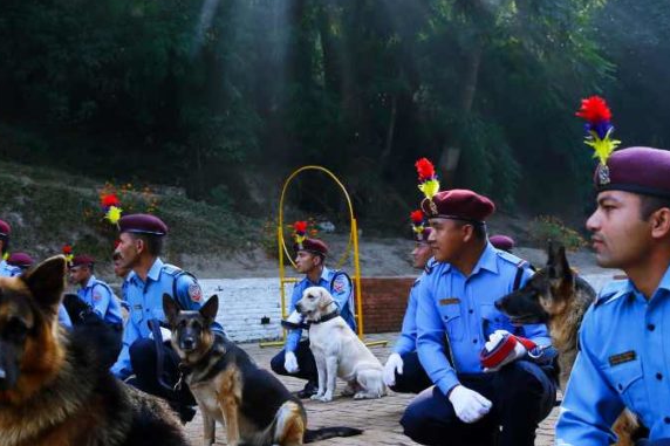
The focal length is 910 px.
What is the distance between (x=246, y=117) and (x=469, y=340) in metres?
19.6

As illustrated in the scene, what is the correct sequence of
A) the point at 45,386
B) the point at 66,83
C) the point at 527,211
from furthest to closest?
the point at 527,211 > the point at 66,83 > the point at 45,386

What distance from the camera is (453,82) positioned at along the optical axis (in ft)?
91.1

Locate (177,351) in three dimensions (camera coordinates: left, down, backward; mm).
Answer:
(1291, 1058, -7446)

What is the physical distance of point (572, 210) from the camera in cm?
3352

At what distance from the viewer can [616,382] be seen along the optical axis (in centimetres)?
334

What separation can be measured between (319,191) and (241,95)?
3.65 m

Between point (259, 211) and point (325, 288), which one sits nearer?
point (325, 288)

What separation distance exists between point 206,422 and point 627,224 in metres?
4.94

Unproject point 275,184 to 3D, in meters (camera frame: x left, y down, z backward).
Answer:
(1.66, -1.08, -25.85)

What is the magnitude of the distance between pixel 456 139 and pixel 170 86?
8.62 meters

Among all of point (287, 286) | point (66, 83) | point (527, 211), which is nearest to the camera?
point (287, 286)

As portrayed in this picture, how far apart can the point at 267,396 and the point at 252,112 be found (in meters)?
18.3

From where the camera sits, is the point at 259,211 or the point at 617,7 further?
the point at 617,7

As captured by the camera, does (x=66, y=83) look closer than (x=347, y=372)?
No

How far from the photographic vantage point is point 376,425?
28.2ft

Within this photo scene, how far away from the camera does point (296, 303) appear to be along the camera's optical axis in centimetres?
1102

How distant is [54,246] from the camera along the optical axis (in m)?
18.0

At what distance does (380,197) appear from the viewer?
27117 millimetres

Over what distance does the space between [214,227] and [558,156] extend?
1705 cm

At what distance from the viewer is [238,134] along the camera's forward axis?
24.7m

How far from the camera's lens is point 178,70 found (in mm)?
24088

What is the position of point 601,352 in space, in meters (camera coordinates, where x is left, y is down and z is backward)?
(-1.00, 0.49, -3.38)
